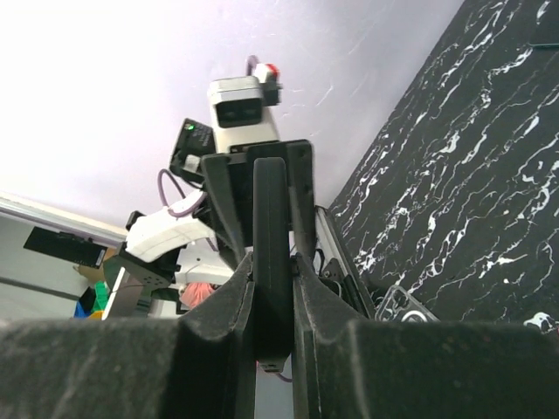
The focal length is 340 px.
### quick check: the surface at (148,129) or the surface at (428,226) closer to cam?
The surface at (428,226).

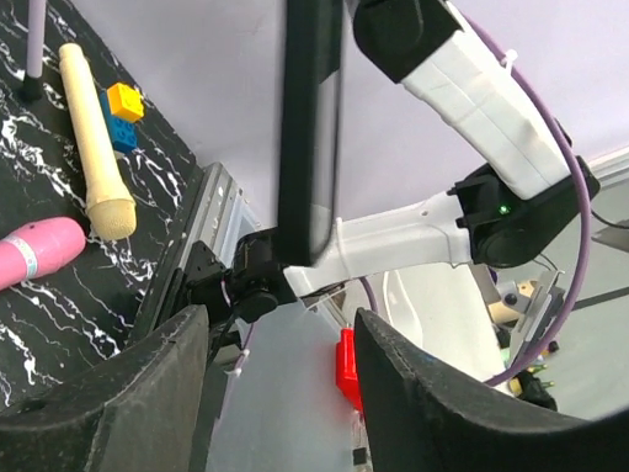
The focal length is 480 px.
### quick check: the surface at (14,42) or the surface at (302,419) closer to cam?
The surface at (14,42).

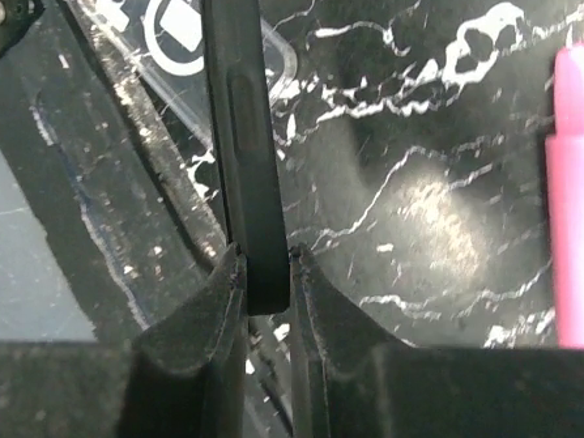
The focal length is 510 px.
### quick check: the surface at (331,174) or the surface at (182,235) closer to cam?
The surface at (331,174).

